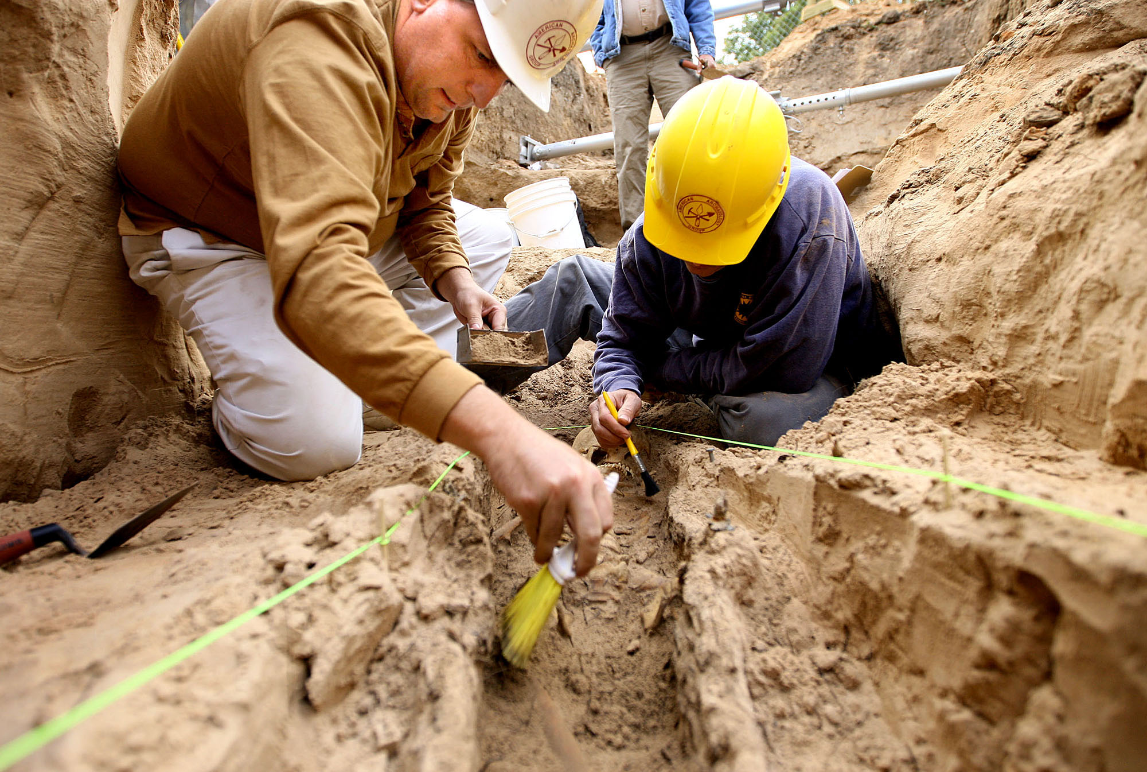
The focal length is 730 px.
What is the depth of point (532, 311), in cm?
133.6
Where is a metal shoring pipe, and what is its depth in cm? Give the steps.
Pixel: (785, 107)
Edge pixels: (517, 159), (961, 69)
Apparent span = √((961 - 517)² + (159 - 69)²) = 453 px
Actual span ≈ 150.8 cm
Depth = focal length × actual span / apparent span = 730 × 150.8 / 453 = 243.0 cm
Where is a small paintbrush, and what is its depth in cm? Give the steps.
Pixel: (633, 450)
Edge pixels: (603, 392), (654, 493)
Apparent span = √((654 - 603)² + (493 - 392)²) = 113 px
Actual span ≈ 15.8 cm
Depth = focal length × actual span / apparent span = 730 × 15.8 / 113 = 102.1 cm
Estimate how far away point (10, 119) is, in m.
0.880
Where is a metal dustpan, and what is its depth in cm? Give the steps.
Pixel: (501, 350)
Edge pixels: (457, 350), (548, 350)
Apparent span = 548 - 457 = 91 px
Actual span ≈ 14.2 cm
Depth = focal length × actual span / apparent span = 730 × 14.2 / 91 = 113.9 cm
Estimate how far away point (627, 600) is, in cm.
86.8
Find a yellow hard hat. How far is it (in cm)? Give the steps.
Pixel: (716, 173)
Edge pixels: (688, 260), (745, 81)
Apparent span = √((745 - 688)² + (260 - 81)²) = 188 px
Actual span ≈ 24.3 cm
Depth = focal length × actual span / apparent span = 730 × 24.3 / 188 = 94.4 cm
